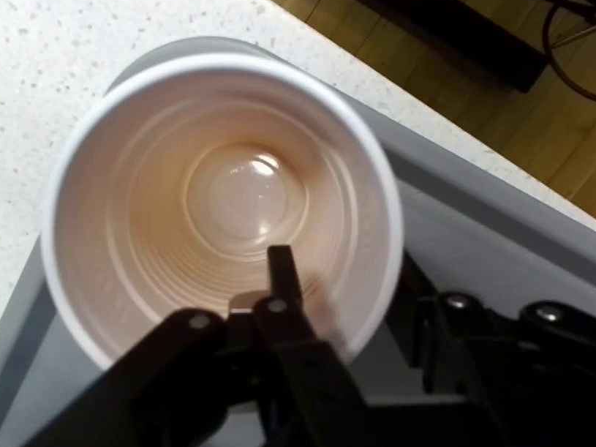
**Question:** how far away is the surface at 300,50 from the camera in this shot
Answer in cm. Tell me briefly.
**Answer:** From the viewpoint of this photo, the surface at 300,50 is 24.4 centimetres away.

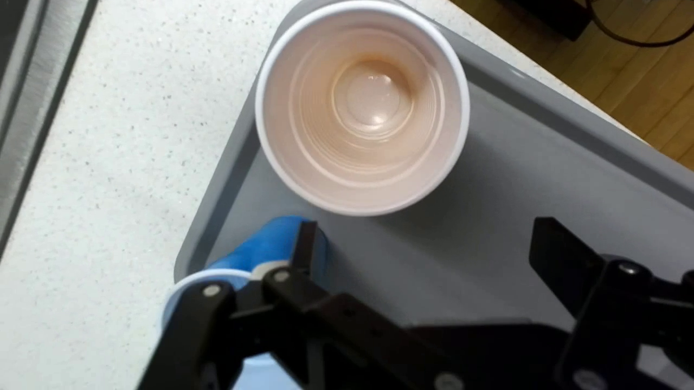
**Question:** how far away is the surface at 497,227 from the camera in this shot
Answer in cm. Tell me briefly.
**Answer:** From the viewpoint of this photo, the surface at 497,227 is 30.5 centimetres away.

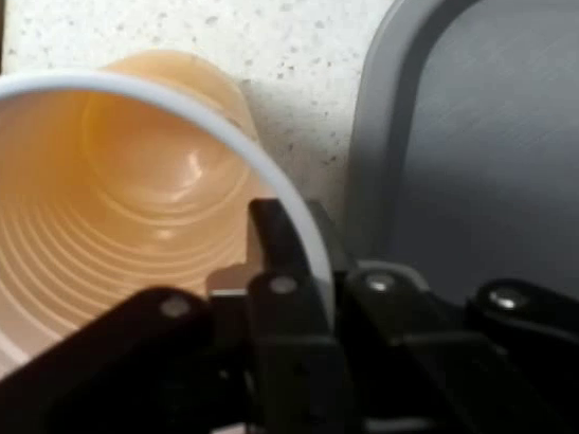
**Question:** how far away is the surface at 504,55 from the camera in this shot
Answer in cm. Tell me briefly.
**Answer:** From the viewpoint of this photo, the surface at 504,55 is 26.7 centimetres away.

